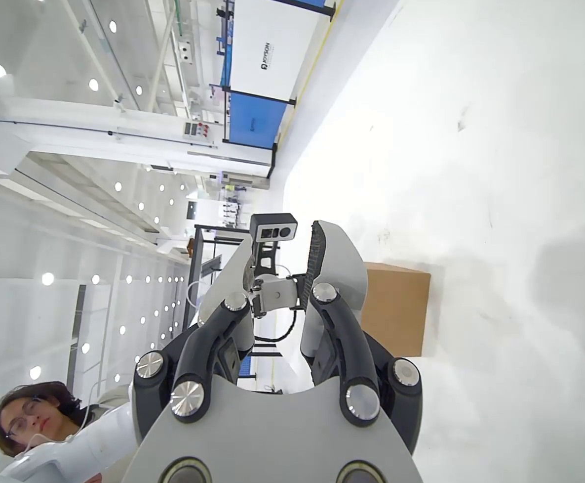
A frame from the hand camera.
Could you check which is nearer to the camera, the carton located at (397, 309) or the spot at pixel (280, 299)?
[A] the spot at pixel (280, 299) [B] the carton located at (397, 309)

B

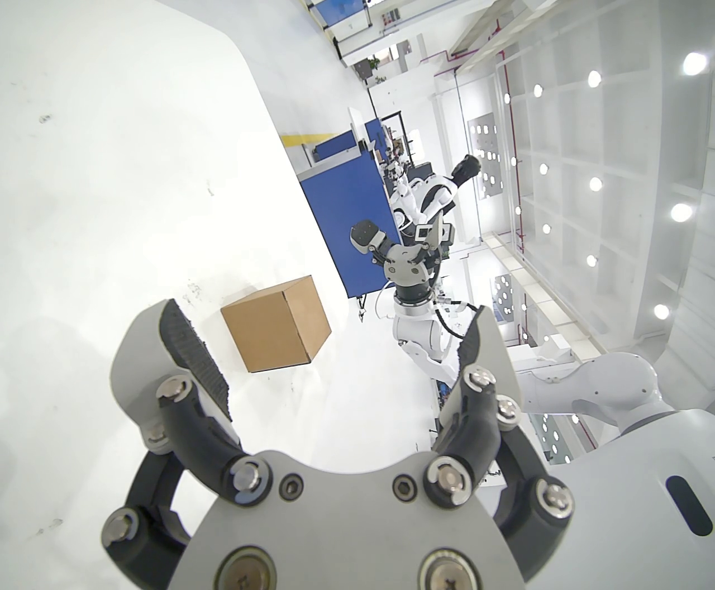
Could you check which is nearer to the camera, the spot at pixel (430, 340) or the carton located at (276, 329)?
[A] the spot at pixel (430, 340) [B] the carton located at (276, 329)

B

